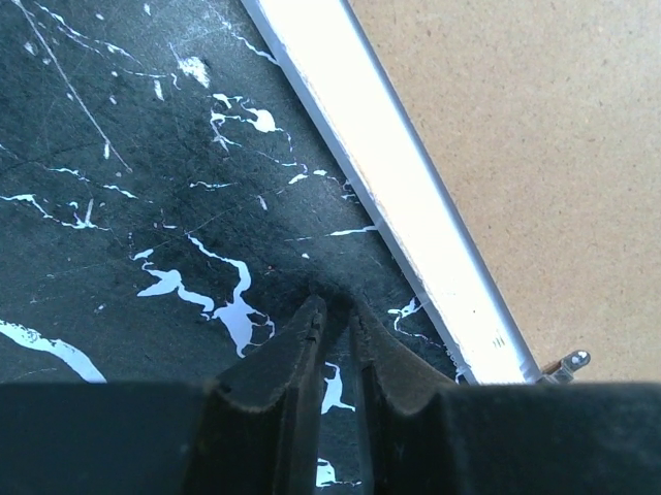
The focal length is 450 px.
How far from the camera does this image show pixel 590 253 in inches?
6.58

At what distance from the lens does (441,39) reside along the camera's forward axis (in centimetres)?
13.0

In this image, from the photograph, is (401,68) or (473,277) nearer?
(401,68)

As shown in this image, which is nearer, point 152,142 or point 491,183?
point 152,142

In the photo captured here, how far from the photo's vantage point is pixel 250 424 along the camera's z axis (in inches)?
1.72

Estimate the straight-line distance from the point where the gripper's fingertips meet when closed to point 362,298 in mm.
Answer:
10

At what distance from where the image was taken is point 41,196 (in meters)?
0.121

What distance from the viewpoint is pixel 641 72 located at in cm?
14.6

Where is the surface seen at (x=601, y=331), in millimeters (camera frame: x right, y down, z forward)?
(113, 35, 182)

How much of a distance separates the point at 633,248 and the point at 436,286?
0.278ft

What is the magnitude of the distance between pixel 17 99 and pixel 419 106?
109 millimetres

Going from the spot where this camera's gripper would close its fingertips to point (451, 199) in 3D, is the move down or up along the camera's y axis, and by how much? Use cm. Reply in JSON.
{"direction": "up", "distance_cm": 3.5}

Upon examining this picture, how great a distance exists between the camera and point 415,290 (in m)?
0.155

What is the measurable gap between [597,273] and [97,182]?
6.98 inches

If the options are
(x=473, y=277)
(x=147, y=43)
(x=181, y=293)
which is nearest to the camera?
(x=147, y=43)

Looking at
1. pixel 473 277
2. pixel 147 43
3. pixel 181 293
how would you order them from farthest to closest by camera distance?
1. pixel 473 277
2. pixel 181 293
3. pixel 147 43

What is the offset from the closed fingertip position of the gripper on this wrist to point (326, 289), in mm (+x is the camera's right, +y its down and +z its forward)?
(-3, -5, 0)

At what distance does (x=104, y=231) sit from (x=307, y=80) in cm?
7.1

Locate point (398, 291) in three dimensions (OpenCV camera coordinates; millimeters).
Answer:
(24, 15, 156)

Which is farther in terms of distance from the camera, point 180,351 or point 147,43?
point 180,351

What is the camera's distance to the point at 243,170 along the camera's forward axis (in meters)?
0.131

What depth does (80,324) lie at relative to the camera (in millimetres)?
134

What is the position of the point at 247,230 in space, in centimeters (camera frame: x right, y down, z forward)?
(-2.5, -0.5, 13.7)

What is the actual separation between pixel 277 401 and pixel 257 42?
3.85 inches

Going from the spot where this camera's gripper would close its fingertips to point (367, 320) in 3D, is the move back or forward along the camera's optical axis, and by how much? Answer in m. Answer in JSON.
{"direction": "back", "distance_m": 0.030}

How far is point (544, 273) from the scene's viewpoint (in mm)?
166
